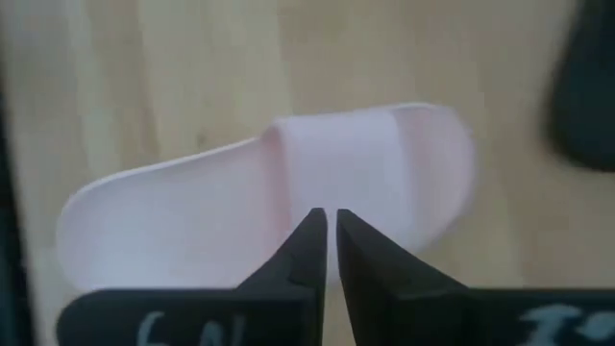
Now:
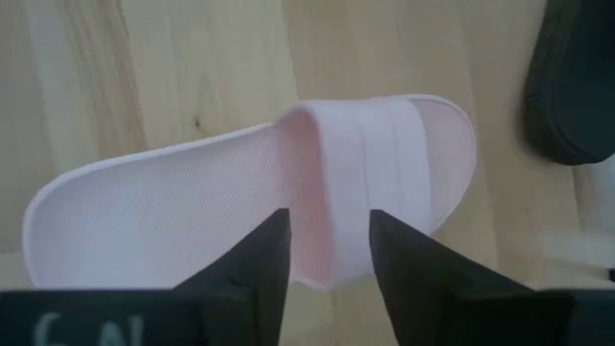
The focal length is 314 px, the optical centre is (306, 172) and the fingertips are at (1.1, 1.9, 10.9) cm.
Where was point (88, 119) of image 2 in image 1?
[116, 133]
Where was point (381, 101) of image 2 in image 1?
[358, 114]
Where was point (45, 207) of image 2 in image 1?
[72, 213]
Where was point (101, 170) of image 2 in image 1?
[116, 180]
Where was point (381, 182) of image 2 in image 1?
[353, 189]
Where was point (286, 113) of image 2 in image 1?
[267, 130]
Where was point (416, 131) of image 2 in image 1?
[394, 140]
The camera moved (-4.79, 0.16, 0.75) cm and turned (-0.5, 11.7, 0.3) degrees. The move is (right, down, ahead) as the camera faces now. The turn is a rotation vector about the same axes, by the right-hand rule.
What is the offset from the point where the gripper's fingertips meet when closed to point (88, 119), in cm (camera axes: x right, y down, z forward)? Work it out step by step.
In image 1: (116, 133)
Lens distortion: small
With the camera's turn undone = (116, 133) rotated by (0.5, -11.7, -0.3) degrees = (14, 125)
Shift in x = 14 - 88 = -74 px
Pixels from centre = 14 - 306 = -292 px
Depth = (focal length * move right - pixels from centre * move ahead) / shift = (314 * (-4.79) - (-292) * 0.75) / (-74) = (-1504.06 - (-219)) / (-74) = -1285.06 / (-74) = 17.4 cm
Right of the camera = (x - centre x) * depth / focal length = (88 - 306) * 17.4 / 314 = -12.1 cm
Down from the camera = (y - centre y) * depth / focal length = (119 - 172) * 17.4 / 314 = -2.9 cm
Offset = (right, down, depth) - fingertips = (-12.1, -2.9, 17.4) - (1.1, 1.9, 10.9) = (-13.2, -4.8, 6.5) cm
Between the fingers? no
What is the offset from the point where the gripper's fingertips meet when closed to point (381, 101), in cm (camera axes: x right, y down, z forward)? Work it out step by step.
In image 1: (358, 114)
Lens distortion: small
With the camera's turn undone = (358, 114) rotated by (0.5, -11.7, -0.3) degrees = (293, 112)
Shift in x = 293 - 381 = -88 px
Pixels from centre = 293 - 306 = -13 px
Depth = (focal length * move right - pixels from centre * move ahead) / shift = (314 * (-4.79) - (-13) * 0.75) / (-88) = (-1504.06 - (-9.75)) / (-88) = -1494.31 / (-88) = 17.0 cm
Right of the camera = (x - centre x) * depth / focal length = (381 - 306) * 17.0 / 314 = 4.1 cm
Down from the camera = (y - centre y) * depth / focal length = (101 - 172) * 17.0 / 314 = -3.8 cm
Offset = (right, down, depth) - fingertips = (4.1, -3.8, 17.0) - (1.1, 1.9, 10.9) = (3.0, -5.7, 6.1) cm
Between the fingers? no
